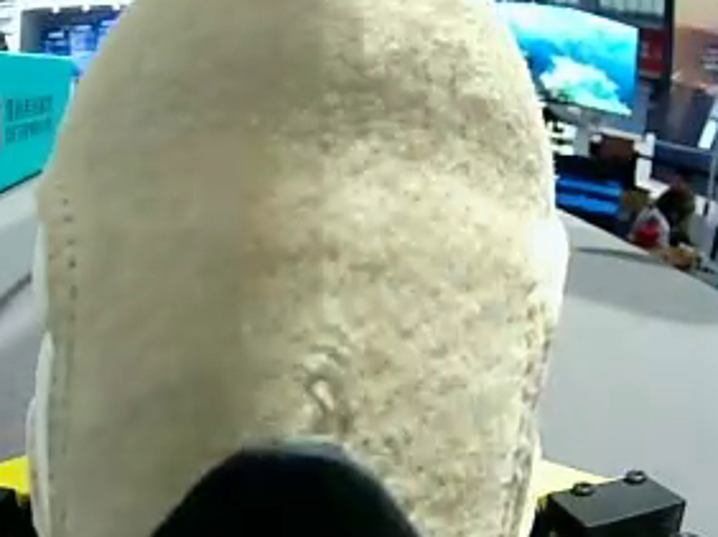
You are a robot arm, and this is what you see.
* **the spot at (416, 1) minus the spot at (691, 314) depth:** -24.3 centimetres
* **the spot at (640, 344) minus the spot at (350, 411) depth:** 20.0 centimetres
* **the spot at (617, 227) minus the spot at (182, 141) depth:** 309.4 centimetres
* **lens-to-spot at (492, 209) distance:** 6.5 centimetres
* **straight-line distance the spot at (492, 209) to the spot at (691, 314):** 31.6 centimetres
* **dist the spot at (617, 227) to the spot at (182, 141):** 352.4 centimetres
